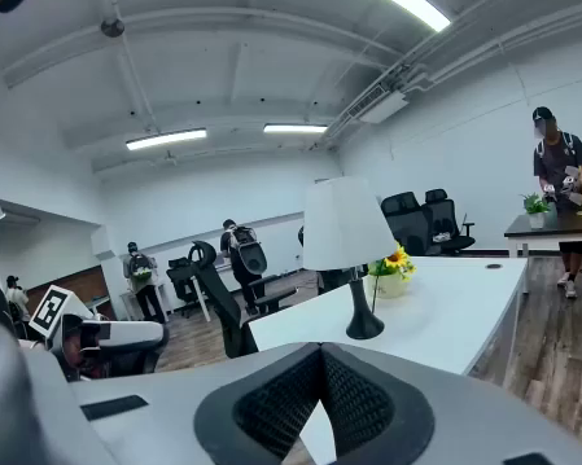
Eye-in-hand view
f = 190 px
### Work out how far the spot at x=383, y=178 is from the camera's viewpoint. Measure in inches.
156.9 inches

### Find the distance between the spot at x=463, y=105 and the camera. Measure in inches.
80.5 inches

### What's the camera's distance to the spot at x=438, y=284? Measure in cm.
54.0 centimetres

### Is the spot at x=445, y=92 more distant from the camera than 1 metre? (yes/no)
yes

